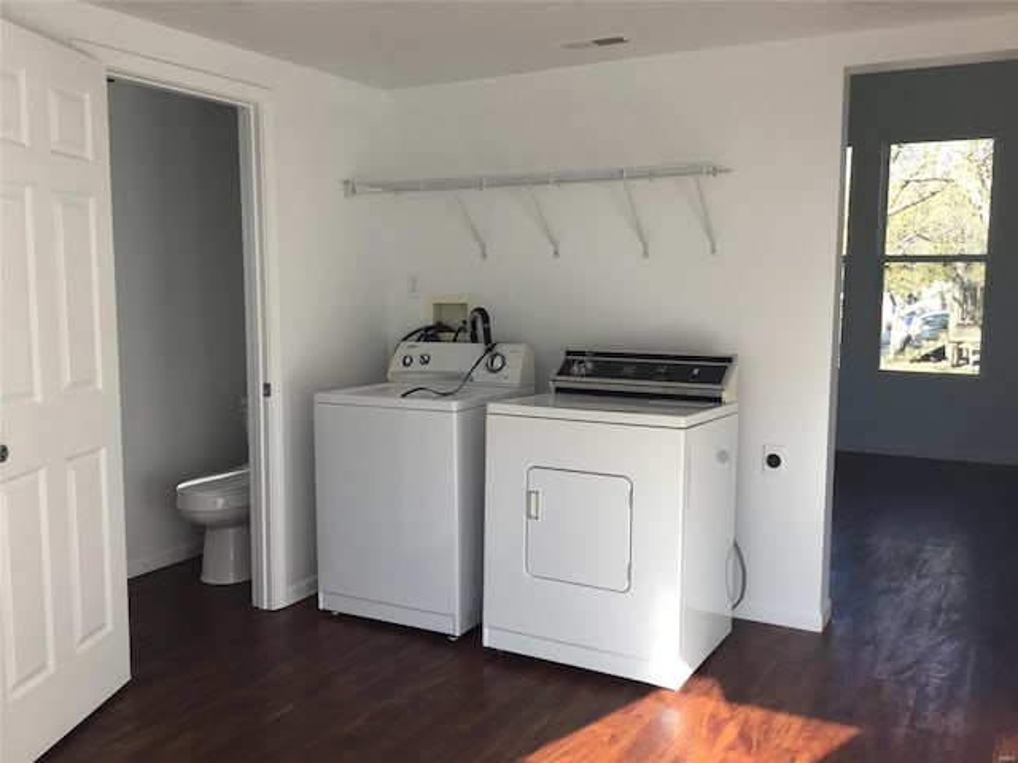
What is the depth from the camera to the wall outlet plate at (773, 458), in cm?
347.1
